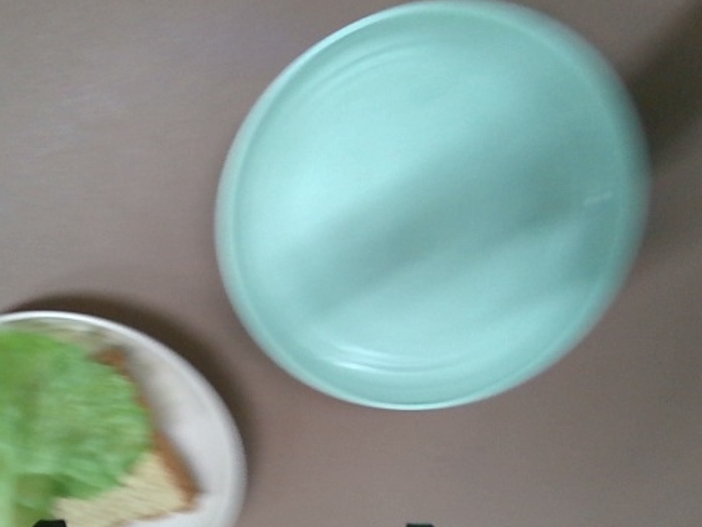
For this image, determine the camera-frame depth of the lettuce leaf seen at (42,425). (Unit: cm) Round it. 31 cm
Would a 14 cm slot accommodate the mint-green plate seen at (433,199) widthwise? nope
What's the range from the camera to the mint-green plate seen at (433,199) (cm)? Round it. 29 cm
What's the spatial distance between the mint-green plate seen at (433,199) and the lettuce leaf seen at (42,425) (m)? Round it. 0.24 m
